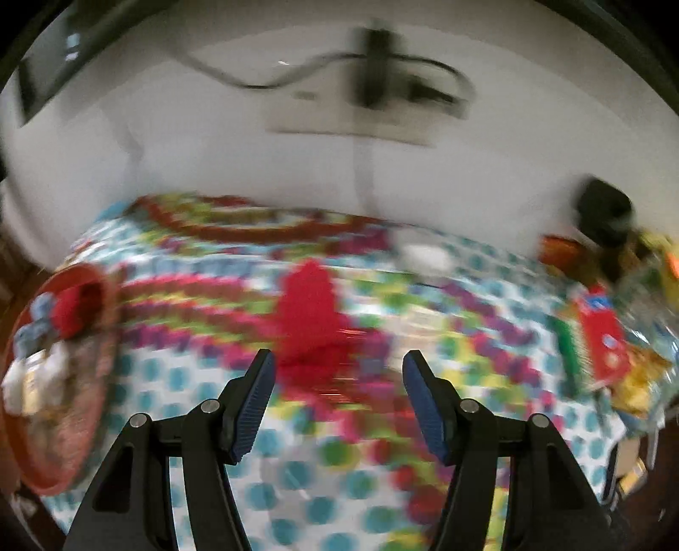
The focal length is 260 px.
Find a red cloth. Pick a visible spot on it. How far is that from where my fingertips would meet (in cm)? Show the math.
Where the fingertips would meet: at (341, 359), depth ≈ 12.9 cm
Red cloth: at (312, 310), depth ≈ 18.4 cm
Forward = object depth − fingertip depth = 18.4 − 12.9 = 5.5 cm
Right of the fingertips ≈ -2.0 cm
Down from the fingertips ≈ -2.1 cm
Total distance = √(forward² + right² + down²) = √(5.5² + (-2.0)² + (-2.1)²) = 6.2 cm
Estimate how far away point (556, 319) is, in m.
0.236
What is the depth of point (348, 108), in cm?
21.1
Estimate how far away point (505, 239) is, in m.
0.292
